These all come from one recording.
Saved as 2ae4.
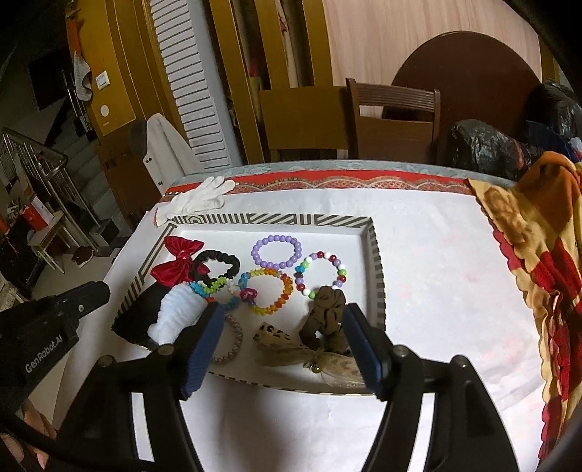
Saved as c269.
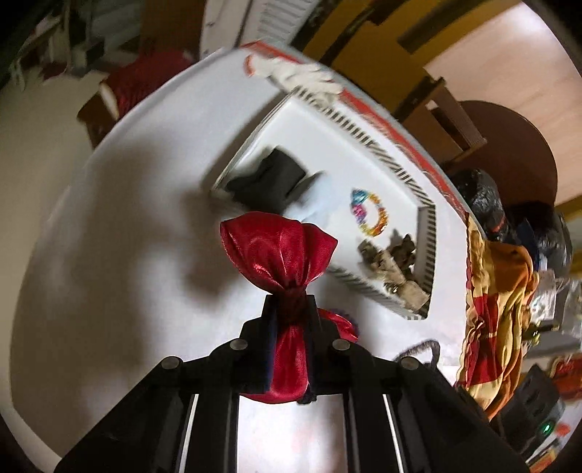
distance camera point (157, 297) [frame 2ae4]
24.8 centimeters
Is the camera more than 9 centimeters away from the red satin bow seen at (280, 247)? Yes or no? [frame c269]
yes
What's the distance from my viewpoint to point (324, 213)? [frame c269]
22.6 centimeters
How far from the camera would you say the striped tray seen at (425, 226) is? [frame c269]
36.3 centimeters
